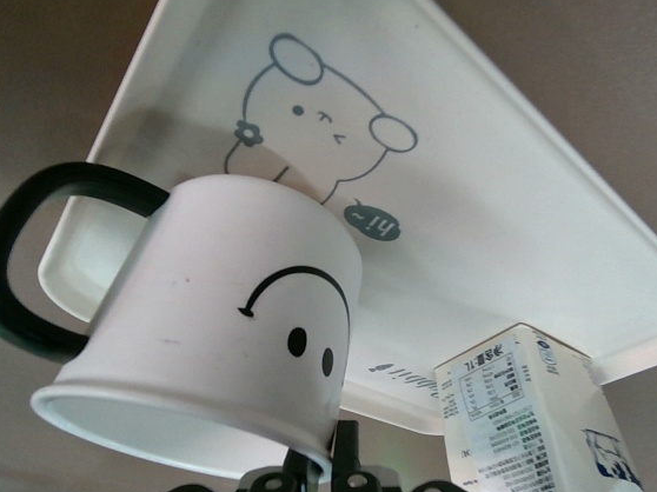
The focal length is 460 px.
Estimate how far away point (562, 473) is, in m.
0.21
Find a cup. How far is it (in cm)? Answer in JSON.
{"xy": [207, 369], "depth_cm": 11.0}
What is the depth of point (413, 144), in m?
0.17
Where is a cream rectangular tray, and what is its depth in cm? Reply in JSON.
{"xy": [349, 95], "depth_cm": 15.1}
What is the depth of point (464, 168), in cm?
17.4
